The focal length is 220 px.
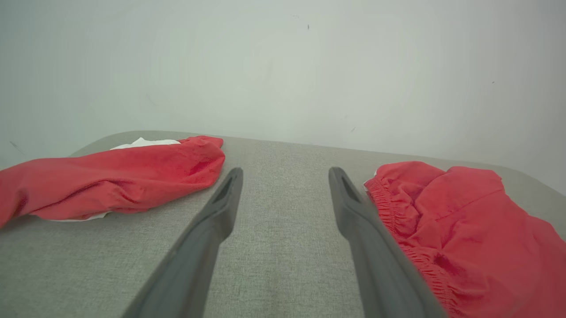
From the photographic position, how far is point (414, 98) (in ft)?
2.046

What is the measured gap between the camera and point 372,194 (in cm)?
28.1

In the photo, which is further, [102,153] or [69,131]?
[69,131]

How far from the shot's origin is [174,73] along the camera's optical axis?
559 mm

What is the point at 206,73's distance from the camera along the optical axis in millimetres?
564

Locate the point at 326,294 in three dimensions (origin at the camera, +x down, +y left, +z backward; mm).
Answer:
(114, -37, -194)

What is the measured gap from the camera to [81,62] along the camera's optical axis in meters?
0.532

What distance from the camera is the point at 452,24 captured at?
54.0 centimetres

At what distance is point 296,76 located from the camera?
0.579m

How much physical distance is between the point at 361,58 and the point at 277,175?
0.434 meters

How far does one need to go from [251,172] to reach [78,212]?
0.674 feet

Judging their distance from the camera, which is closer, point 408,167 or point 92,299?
point 92,299

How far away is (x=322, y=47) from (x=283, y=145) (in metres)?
0.296

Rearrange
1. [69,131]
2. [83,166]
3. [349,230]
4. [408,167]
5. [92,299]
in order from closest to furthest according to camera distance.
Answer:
[349,230], [92,299], [83,166], [408,167], [69,131]

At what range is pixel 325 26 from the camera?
529 mm

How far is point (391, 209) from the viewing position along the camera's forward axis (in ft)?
0.808

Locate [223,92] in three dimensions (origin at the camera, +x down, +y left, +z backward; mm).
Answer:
(-207, 170, -588)

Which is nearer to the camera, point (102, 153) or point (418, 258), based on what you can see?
point (418, 258)

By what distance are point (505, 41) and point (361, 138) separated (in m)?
0.466

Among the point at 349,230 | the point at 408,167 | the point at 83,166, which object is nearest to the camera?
the point at 349,230

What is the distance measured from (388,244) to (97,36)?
0.753 metres

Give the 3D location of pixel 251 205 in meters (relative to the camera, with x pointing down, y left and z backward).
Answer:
(0.046, 0.042, -0.273)

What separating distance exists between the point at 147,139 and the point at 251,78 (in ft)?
0.980
